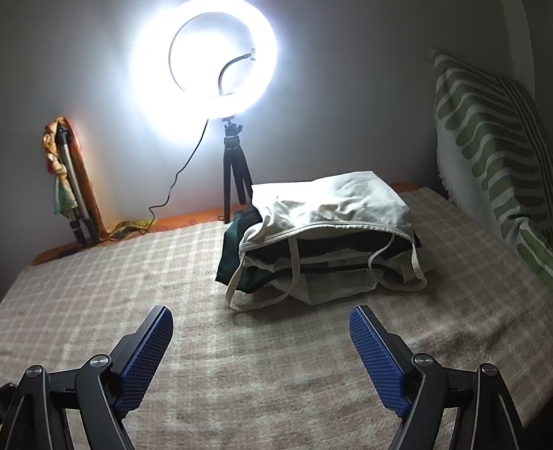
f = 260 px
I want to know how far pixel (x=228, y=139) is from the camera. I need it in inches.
The depth is 19.3in.

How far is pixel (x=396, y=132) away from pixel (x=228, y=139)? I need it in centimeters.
Roughly 40.3cm.

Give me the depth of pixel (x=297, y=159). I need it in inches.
22.8in.

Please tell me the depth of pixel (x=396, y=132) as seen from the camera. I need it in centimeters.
I'd say 56.5cm.

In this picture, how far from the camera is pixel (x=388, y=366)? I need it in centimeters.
That's 7.2cm.

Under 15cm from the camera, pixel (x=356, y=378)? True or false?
False

